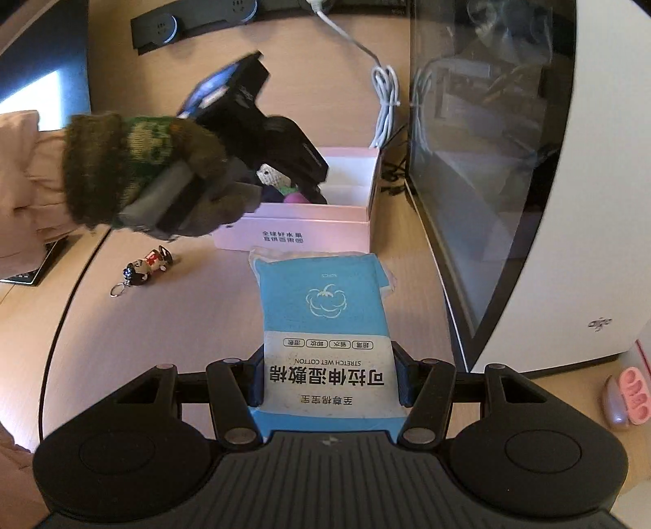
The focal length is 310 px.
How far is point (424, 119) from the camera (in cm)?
34.7
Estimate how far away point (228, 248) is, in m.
0.387
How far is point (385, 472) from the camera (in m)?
0.046
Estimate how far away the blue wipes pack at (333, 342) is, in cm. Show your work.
Physical size ≈ 4.7 cm
Opposite edges: (264, 344), (390, 342)
Apparent size = sqrt((390 - 264)^2 + (344 - 342)^2) = 126 px
Distance from the camera = focal length * physical size / apparent size = 310 * 4.7 / 126 = 11.6 cm
